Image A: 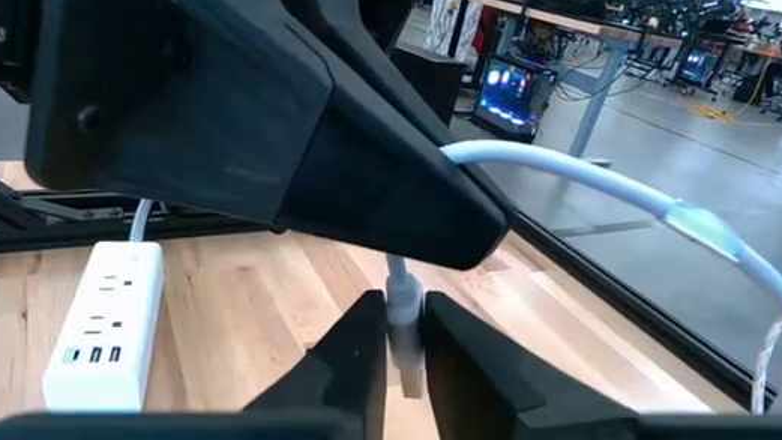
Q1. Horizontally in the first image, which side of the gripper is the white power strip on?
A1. left

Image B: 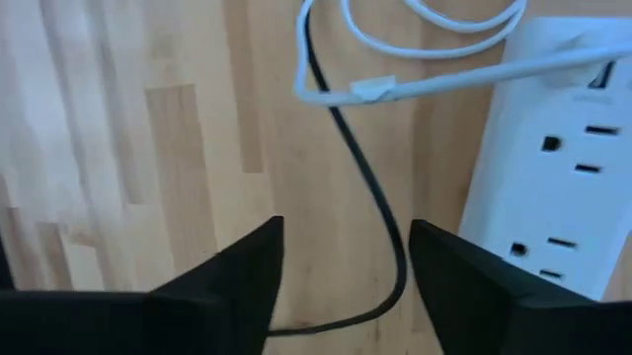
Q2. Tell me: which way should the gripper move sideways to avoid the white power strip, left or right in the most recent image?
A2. left

